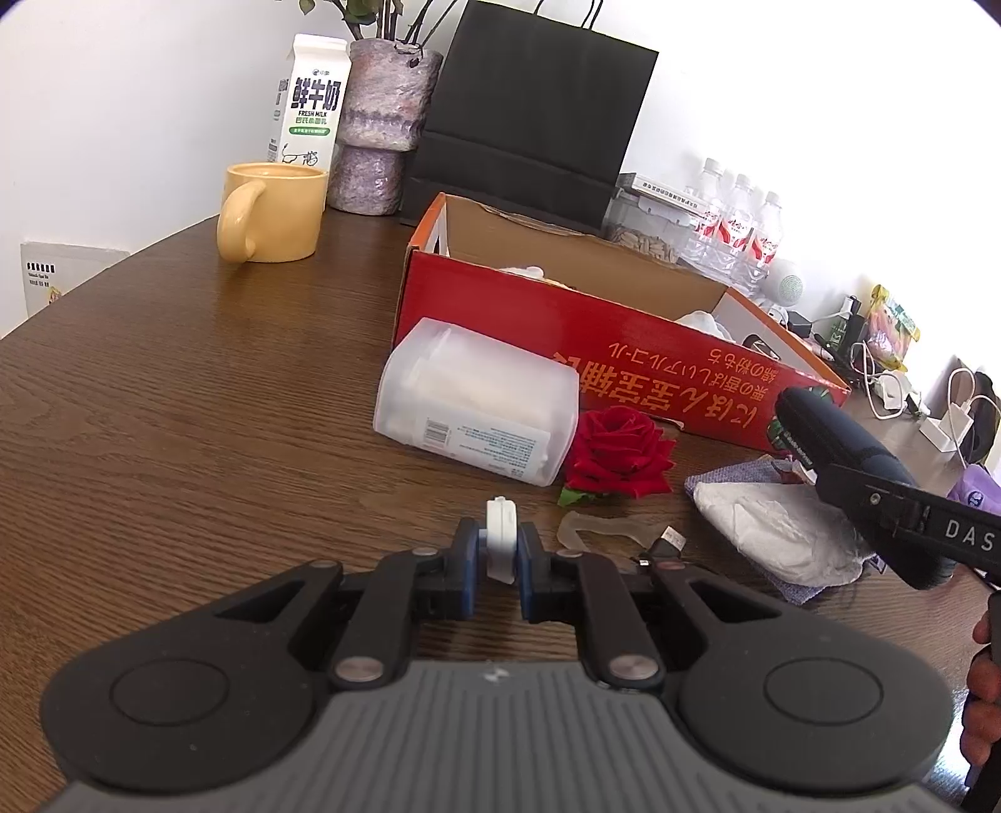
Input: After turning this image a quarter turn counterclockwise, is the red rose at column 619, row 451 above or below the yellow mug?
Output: Above.
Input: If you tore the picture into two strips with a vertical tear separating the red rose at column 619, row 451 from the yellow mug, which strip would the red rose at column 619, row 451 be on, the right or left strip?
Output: Right.
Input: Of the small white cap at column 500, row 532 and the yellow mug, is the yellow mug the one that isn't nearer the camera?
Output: Yes.
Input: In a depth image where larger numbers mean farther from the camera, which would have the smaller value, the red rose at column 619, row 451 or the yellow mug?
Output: The red rose.
